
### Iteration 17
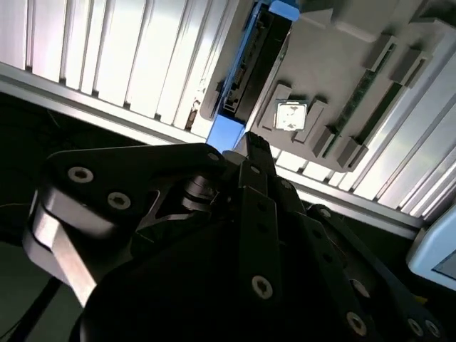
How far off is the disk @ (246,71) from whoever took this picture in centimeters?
17.4 centimetres

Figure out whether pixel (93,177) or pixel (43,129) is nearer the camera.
pixel (93,177)


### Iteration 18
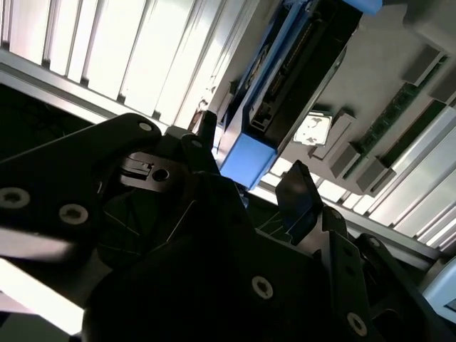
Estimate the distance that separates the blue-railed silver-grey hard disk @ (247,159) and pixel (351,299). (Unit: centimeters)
8.2 centimetres

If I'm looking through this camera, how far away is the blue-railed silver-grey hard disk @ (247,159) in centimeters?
14.2 centimetres

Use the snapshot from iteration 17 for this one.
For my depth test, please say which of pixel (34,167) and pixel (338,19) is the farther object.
pixel (34,167)


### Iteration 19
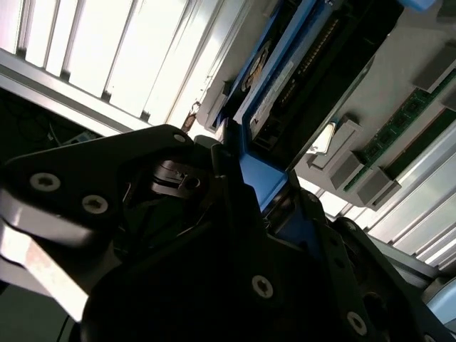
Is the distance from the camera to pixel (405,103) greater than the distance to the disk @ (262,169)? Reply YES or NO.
YES

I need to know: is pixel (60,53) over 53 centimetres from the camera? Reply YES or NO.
NO

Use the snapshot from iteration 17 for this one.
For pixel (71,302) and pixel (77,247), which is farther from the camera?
pixel (71,302)

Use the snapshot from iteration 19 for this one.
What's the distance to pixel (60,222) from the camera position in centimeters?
6.2 centimetres

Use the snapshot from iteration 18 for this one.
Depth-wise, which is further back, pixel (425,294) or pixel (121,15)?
pixel (425,294)

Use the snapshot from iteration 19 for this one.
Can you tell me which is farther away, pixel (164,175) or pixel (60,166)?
pixel (164,175)

